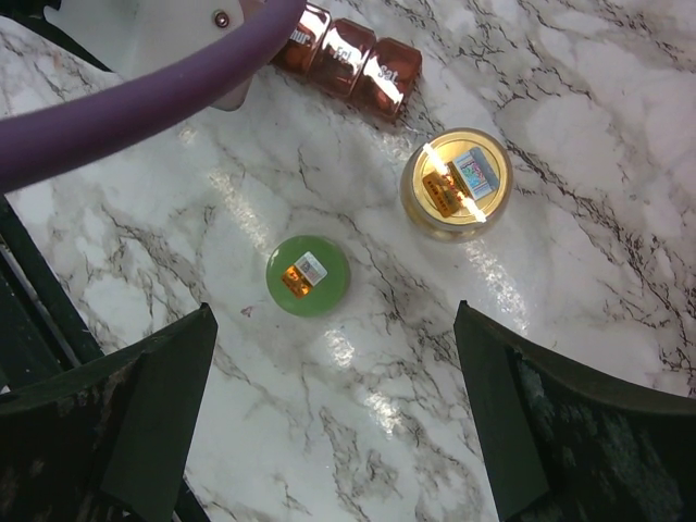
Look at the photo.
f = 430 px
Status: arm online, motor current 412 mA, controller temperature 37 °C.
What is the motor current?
412 mA
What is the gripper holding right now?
Nothing
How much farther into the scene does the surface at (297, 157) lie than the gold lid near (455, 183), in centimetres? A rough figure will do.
11 centimeters
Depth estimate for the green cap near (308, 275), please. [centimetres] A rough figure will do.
26 centimeters
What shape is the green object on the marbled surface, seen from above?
Round
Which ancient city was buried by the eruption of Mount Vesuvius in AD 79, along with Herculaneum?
Pompeii
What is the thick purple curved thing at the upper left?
It looks like a curved purple handle or rim attached to a white object.
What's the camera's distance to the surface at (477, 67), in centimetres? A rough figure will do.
25 centimeters
